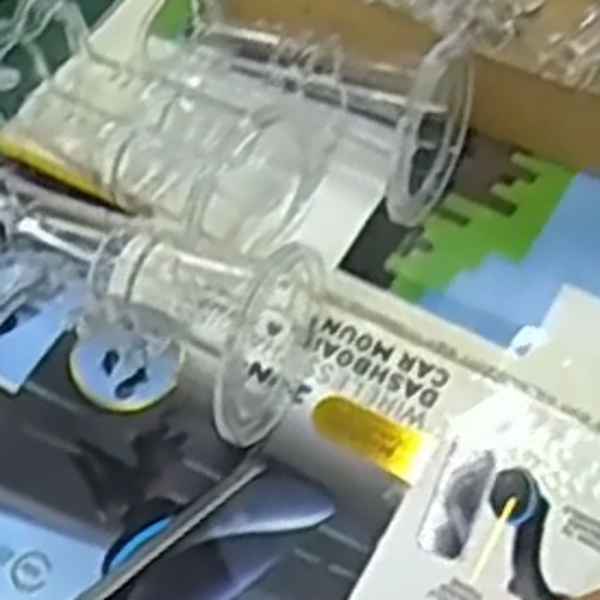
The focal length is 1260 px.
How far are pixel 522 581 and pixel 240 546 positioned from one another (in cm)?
9.3

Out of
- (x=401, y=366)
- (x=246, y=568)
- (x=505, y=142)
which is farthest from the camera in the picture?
(x=505, y=142)

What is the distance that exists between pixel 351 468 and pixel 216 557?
5.6 cm

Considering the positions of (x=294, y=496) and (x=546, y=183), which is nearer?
(x=294, y=496)

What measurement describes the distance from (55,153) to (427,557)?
21.4 centimetres

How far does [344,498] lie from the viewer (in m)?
0.437

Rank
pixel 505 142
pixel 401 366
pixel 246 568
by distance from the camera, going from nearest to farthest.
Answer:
pixel 246 568 < pixel 401 366 < pixel 505 142

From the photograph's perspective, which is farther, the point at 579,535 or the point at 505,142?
the point at 505,142

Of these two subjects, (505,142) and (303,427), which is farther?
(505,142)

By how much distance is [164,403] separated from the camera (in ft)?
1.485

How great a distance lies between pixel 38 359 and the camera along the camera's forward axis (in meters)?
0.460

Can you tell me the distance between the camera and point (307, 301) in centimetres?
47.8

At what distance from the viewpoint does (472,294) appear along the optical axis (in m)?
0.478

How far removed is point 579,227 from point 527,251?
0.077ft

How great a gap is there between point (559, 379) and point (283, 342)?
0.325 ft

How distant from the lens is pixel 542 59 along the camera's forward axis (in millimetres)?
518

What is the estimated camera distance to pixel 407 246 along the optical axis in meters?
0.488

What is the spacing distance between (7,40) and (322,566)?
0.761 feet

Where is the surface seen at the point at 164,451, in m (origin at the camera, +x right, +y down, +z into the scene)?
(-0.048, 0.053, 0.444)

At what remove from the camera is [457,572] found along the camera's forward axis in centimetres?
42.4

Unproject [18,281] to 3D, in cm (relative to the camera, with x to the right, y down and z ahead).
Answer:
(-10.4, -0.7, 46.3)

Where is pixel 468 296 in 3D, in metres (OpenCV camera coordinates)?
(0.062, -0.001, 0.477)

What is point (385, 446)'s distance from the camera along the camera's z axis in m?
0.448
